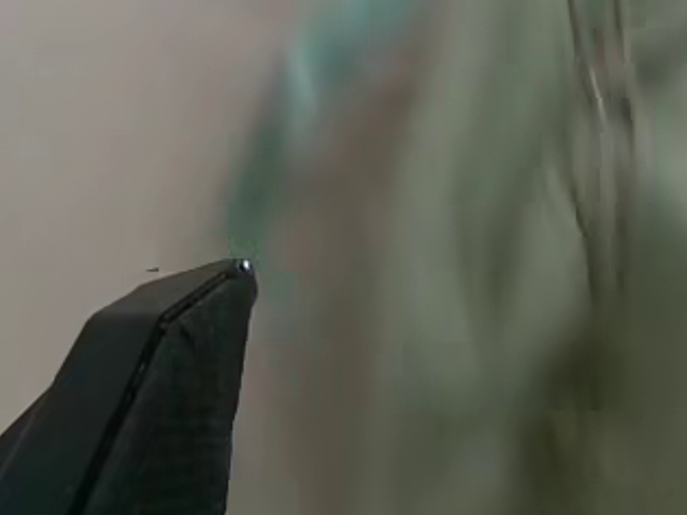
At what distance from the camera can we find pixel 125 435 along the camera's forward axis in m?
0.068

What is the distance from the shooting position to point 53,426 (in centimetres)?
6.9

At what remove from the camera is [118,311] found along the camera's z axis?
3.34 inches

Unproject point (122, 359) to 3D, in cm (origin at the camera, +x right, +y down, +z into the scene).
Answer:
(-1.8, 0.9, 7.5)

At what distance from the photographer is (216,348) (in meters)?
0.090

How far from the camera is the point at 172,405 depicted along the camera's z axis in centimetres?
7.6

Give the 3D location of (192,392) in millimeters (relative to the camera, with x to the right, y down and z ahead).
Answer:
(-14, 12, 81)

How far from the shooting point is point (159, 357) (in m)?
0.076

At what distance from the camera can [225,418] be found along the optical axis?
92 millimetres

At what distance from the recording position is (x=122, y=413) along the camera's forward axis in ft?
0.226

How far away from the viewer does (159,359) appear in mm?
75
